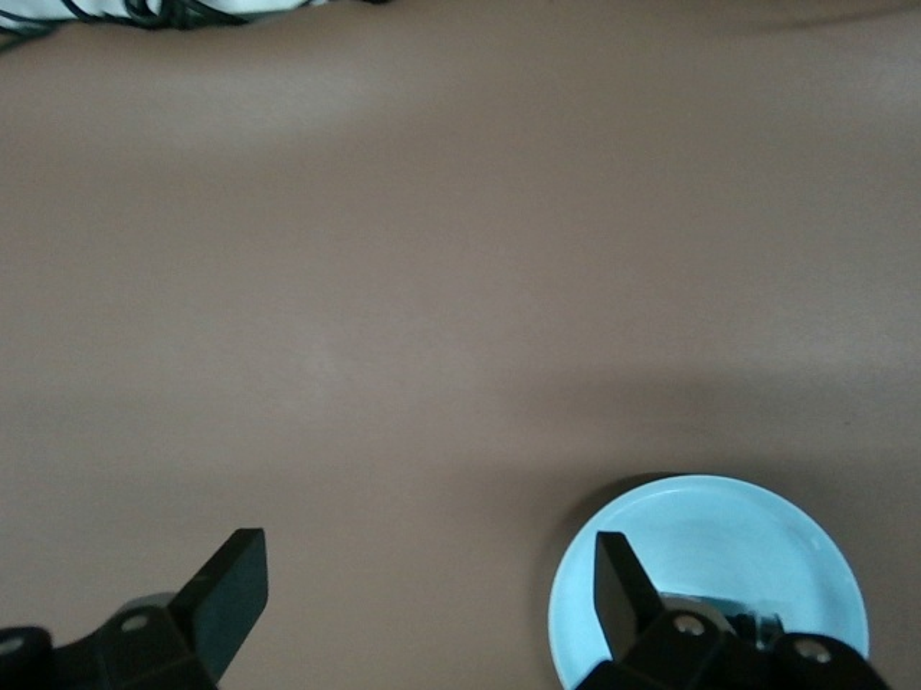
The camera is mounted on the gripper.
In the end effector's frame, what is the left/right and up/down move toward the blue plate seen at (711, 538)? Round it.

17 cm to the right and 7 cm down

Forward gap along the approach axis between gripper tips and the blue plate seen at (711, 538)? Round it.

19 cm

